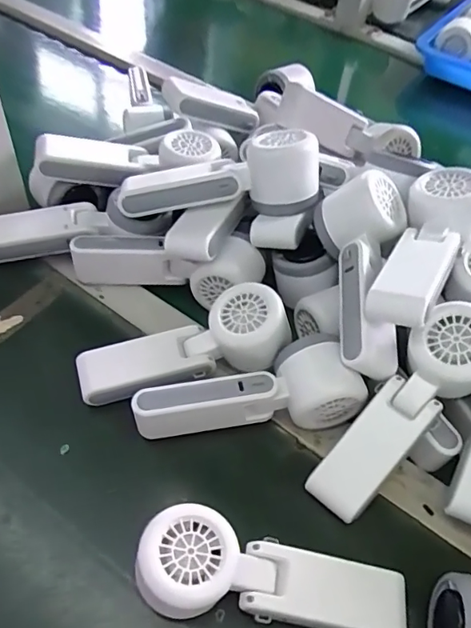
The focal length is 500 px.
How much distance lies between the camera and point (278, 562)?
0.285 meters

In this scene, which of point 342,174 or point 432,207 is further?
point 342,174

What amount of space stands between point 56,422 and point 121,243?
0.164 m

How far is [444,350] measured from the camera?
0.337m

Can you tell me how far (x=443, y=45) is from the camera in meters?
0.782

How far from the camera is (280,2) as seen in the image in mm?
949

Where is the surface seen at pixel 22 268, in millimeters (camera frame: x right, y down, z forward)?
(-191, -38, 451)

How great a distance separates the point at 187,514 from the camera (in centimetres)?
27.7

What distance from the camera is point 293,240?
16.77 inches

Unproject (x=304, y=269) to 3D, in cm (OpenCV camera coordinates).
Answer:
(5.7, -3.4, 42.9)

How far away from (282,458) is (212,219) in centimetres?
20.2

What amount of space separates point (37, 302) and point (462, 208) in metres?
0.349

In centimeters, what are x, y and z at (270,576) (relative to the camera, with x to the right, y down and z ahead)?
(2.1, 15.7, 27.9)

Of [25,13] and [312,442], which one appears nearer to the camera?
[312,442]

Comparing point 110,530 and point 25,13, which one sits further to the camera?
point 25,13

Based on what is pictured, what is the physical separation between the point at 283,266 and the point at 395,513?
21.8 cm

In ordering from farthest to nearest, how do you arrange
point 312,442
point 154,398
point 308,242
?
point 308,242 → point 312,442 → point 154,398

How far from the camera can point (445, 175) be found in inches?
16.33

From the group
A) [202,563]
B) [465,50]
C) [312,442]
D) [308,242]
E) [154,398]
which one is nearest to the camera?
[202,563]

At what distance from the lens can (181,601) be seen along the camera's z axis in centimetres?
24.9

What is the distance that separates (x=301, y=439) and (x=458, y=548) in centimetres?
12.9

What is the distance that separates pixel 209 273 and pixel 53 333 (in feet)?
0.452

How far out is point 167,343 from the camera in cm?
38.9
